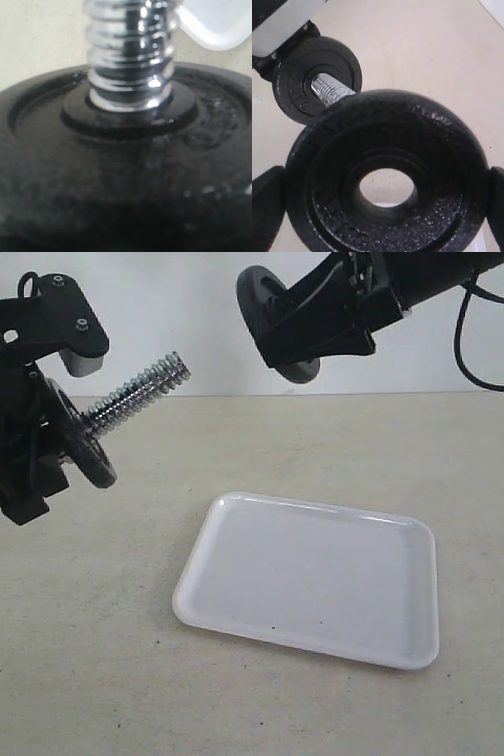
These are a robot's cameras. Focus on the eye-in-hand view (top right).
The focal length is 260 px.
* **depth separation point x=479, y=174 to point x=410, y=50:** 53.6 cm
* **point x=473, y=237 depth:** 11.7 cm
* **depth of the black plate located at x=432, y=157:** 10.8 cm
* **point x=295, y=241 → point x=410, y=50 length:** 48.1 cm
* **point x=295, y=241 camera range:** 39.7 cm
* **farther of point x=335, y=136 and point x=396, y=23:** Point x=396, y=23
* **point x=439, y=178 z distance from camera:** 11.1 cm
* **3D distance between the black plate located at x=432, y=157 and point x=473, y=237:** 4.3 cm
